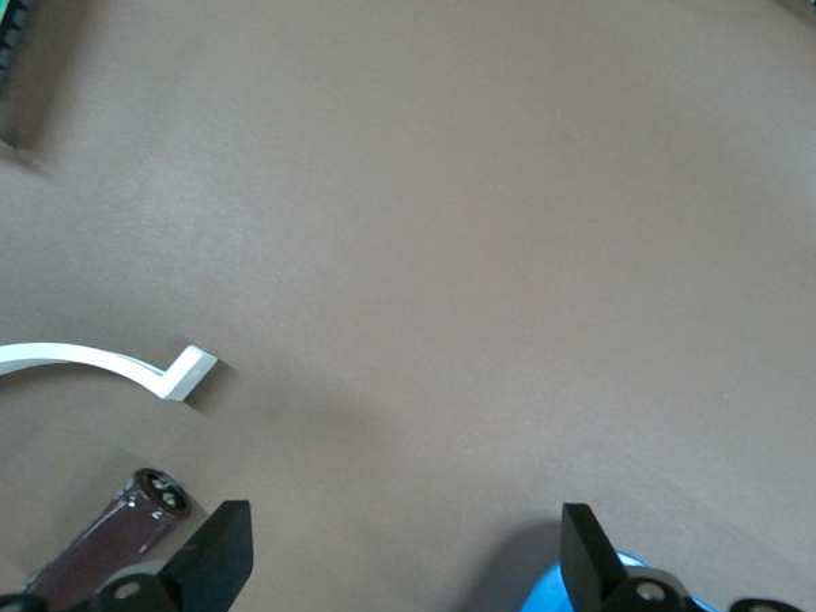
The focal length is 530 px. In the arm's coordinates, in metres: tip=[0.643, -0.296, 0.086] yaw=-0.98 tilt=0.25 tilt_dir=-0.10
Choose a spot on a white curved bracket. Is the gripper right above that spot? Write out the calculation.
White curved bracket: pixel (173, 384)
Where the gripper would land: (388, 480)
Gap right in the image ≈ -0.092 m
Gap up in the image ≈ 0.047 m
Image right, in the arm's axes = (cos(yaw), sin(yaw)) = (cos(-0.98), sin(-0.98)) = (0.557, -0.830)
Image up, in the arm's axes = (-sin(yaw), cos(yaw)) = (0.830, 0.557)
Move = gap right × image right + gap up × image up = -0.092 × (0.557, -0.830) + 0.047 × (0.830, 0.557) = (-0.012, 0.103) m
New position = tip + move = (0.643, -0.296) + (-0.012, 0.103) = (0.631, -0.193) m
Length of the move = √((-0.012)² + 0.103²) = 0.104 m
Lined up (within 0.02 m)? 0.104 ≥ 0.02, so no
